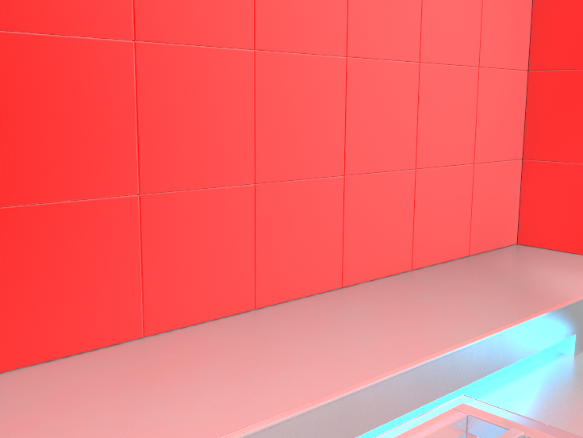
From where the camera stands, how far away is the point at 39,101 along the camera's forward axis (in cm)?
210

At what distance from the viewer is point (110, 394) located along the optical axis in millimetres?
1976

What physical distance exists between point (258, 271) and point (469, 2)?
179cm

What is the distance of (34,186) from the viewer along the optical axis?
6.97 ft

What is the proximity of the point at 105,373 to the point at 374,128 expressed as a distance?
63.8 inches

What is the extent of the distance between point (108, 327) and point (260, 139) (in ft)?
2.93

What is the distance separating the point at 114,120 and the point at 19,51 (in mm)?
353

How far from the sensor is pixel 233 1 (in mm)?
2529

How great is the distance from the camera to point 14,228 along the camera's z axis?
6.90ft

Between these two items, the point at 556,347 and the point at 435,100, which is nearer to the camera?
the point at 556,347

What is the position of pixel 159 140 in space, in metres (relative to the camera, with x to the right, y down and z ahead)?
(-0.45, -0.26, 2.40)

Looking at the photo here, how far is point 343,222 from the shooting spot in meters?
3.07

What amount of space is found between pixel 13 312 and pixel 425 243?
204 cm

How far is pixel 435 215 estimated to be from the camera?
3530mm

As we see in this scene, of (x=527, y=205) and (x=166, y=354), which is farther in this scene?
(x=527, y=205)

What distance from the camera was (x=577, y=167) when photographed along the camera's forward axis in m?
3.80

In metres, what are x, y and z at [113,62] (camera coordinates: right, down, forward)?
(-0.56, -0.50, 2.25)

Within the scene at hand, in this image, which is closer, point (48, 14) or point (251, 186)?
point (48, 14)

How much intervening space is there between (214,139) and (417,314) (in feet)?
3.38

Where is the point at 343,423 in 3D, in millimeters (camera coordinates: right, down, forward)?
(149, 582, 1994)

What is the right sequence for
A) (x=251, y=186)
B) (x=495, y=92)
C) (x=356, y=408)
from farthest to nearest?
(x=495, y=92)
(x=251, y=186)
(x=356, y=408)

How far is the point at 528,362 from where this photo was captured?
292cm

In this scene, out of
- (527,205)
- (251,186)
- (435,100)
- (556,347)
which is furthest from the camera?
(527,205)
